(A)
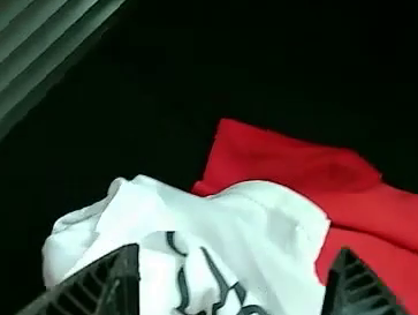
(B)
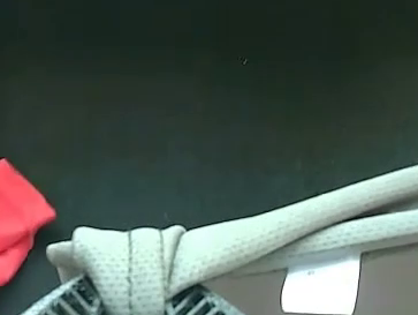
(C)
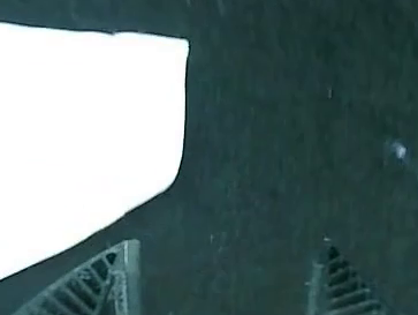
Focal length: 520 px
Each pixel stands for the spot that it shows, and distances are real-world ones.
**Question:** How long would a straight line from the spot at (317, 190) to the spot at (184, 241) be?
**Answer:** approximately 0.056 metres

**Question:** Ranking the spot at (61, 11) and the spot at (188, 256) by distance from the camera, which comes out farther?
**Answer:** the spot at (188, 256)

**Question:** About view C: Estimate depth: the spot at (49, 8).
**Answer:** approximately 0.167 metres

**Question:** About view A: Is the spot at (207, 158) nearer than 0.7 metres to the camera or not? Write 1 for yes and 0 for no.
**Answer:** 1

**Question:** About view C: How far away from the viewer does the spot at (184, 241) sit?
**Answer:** approximately 0.209 metres

